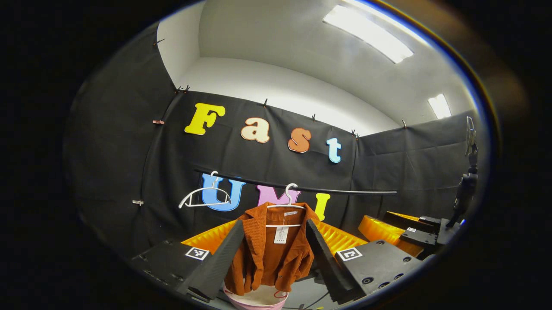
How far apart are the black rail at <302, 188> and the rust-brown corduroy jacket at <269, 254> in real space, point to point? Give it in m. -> ~0.341 m
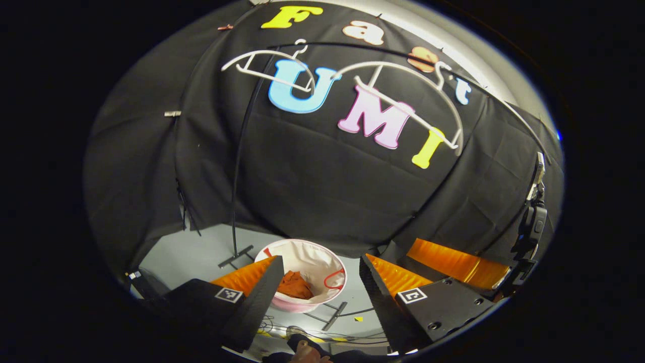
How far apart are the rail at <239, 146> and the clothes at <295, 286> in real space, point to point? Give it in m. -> ~0.898 m
